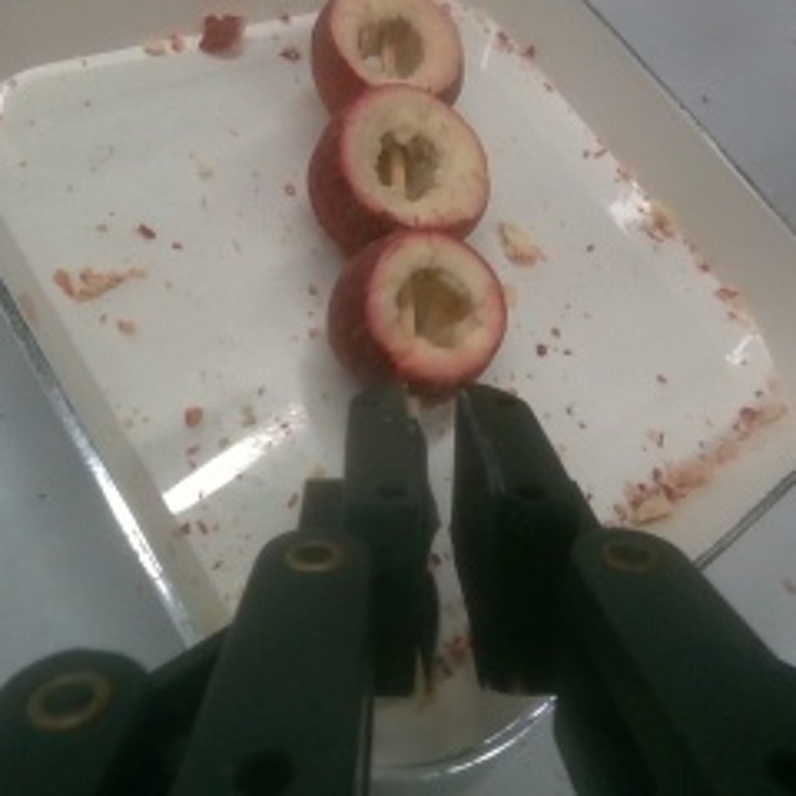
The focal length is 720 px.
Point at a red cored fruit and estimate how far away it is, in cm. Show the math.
Pixel: (416, 310)
Opposite edges: (330, 315), (505, 315)
Size in the image = 505 - 330 = 175 px
Physical size: about 2.8 cm
Depth = focal length * physical size / size in the image = 720 * 2.8 / 175 = 11.5 cm
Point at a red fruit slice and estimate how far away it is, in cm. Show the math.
Pixel: (383, 41)
Opposite edges: (313, 56), (462, 56)
Size in the image = 462 - 313 = 149 px
Physical size: about 3.0 cm
Depth = focal length * physical size / size in the image = 720 * 3.0 / 149 = 14.5 cm
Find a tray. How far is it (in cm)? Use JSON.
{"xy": [114, 144], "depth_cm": 13.3}
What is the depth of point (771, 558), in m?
0.139
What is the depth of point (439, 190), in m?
0.125
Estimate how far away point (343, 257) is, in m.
0.137
